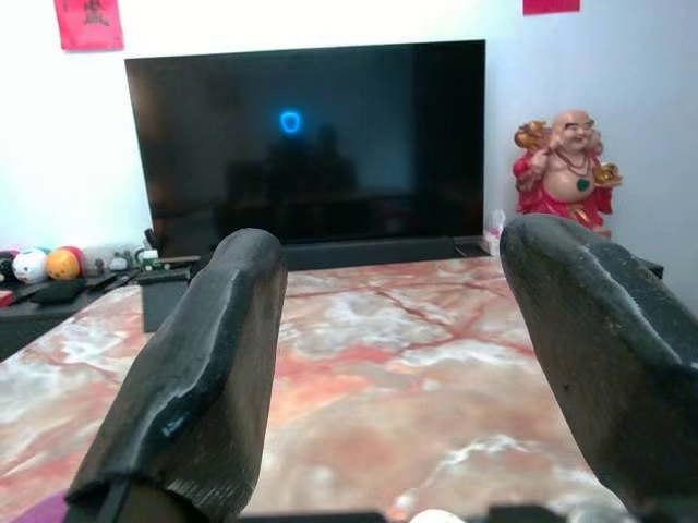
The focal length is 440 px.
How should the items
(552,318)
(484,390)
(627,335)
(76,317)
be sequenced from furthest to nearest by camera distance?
1. (76,317)
2. (484,390)
3. (552,318)
4. (627,335)

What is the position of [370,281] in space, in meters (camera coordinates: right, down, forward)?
(0.041, 0.045, 0.775)

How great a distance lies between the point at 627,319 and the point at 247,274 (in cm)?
5.7

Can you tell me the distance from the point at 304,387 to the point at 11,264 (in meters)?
1.54

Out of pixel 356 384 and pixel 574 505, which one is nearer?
pixel 574 505

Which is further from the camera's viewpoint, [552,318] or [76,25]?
[76,25]

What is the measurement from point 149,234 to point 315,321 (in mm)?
1139

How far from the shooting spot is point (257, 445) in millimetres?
75

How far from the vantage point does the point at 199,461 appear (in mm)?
60

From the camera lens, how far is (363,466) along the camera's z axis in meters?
0.33

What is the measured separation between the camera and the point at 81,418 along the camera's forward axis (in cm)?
42.4

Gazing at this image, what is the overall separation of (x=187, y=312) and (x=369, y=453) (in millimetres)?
319

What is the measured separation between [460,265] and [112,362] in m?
0.60

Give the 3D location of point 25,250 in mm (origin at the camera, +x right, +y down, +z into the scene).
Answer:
(-1158, -22, 1575)

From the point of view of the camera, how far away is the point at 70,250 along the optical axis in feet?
4.99

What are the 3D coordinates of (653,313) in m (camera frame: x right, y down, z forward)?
(0.043, 0.008, 0.061)

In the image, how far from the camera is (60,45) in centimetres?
141.2

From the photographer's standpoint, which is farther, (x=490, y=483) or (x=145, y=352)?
(x=490, y=483)

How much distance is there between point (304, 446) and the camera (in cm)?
36.0

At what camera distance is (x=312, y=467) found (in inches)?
13.18

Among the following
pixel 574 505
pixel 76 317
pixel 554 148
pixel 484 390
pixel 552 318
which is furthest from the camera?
pixel 554 148

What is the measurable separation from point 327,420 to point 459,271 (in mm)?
476

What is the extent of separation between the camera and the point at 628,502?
6.6cm
